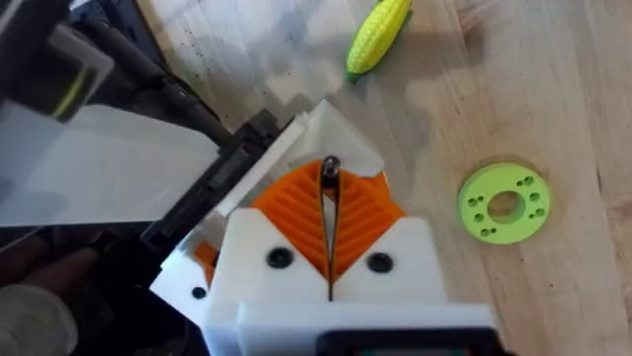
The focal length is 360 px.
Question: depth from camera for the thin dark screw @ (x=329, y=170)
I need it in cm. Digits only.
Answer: 18.4

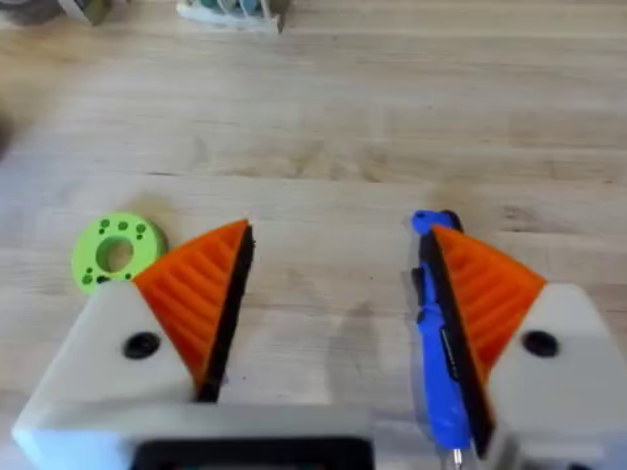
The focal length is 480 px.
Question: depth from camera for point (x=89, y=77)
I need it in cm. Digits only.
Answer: 56.9

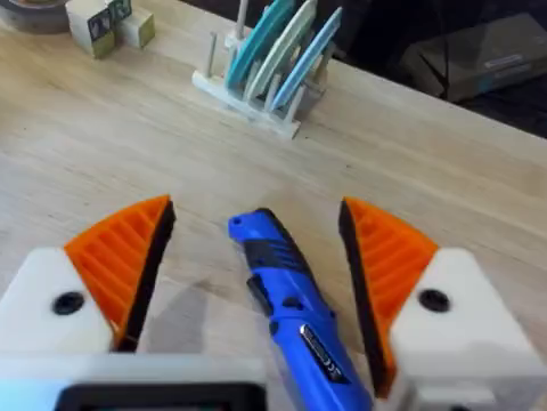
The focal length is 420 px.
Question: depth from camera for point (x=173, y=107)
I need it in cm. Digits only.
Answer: 43.8

